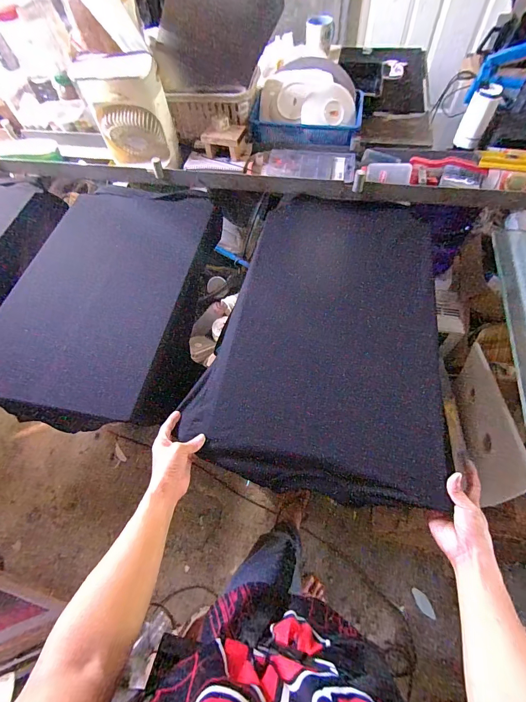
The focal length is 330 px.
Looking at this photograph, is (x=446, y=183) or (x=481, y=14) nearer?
(x=446, y=183)

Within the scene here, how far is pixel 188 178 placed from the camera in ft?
3.321

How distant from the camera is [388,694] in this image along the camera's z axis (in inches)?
40.24

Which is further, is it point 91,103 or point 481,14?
point 481,14

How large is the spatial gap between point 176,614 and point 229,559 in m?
0.243

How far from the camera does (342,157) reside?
3.095 feet

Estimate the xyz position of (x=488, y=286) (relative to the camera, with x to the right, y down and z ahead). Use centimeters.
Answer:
(75.7, -21.8, 112.5)

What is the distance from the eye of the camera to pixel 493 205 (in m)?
0.862

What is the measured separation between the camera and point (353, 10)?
184.2cm

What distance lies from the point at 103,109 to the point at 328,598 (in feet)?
5.715

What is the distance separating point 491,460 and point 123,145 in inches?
59.21

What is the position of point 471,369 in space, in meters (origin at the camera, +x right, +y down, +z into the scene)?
(0.725, 0.064, 1.162)

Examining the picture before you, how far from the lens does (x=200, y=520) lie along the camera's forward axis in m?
1.370

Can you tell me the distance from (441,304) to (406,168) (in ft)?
1.859

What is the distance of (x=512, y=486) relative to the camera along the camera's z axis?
39.26 inches

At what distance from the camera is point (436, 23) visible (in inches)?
72.54

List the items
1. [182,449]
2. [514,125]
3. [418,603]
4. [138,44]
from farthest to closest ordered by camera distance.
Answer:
[418,603], [514,125], [138,44], [182,449]

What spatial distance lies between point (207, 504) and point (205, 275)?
0.958 metres

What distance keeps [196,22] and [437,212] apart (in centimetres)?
78.2

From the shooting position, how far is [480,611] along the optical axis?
42.5 cm

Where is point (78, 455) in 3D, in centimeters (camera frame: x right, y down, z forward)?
(-85.0, 47.9, 153.9)

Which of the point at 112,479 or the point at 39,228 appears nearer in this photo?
the point at 39,228

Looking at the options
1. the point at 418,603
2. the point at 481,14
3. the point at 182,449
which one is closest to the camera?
the point at 182,449
